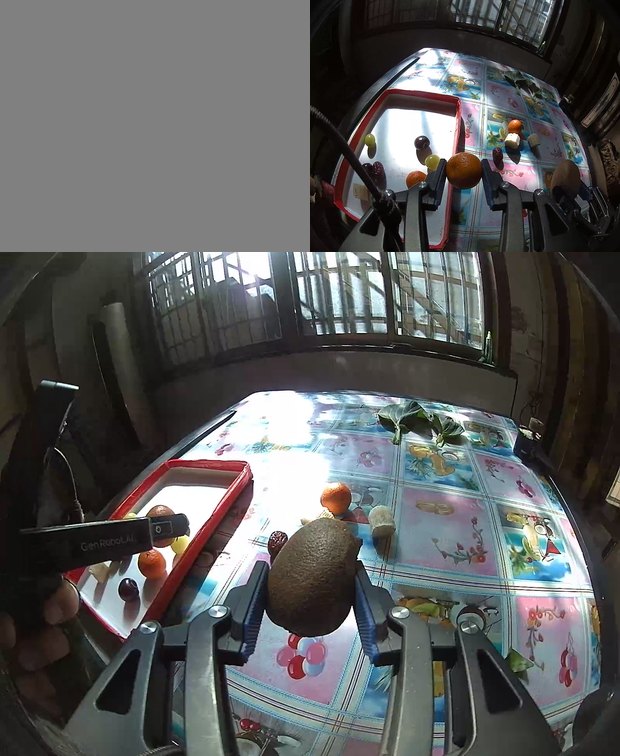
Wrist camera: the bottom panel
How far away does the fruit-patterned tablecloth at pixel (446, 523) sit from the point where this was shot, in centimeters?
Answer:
25.6 cm
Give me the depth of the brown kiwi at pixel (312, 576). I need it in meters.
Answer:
0.099 m
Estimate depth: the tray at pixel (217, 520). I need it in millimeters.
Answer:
277 mm
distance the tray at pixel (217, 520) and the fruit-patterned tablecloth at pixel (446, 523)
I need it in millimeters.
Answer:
281 mm
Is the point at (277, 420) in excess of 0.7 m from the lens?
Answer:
no
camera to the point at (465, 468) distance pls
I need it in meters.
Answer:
0.336 m
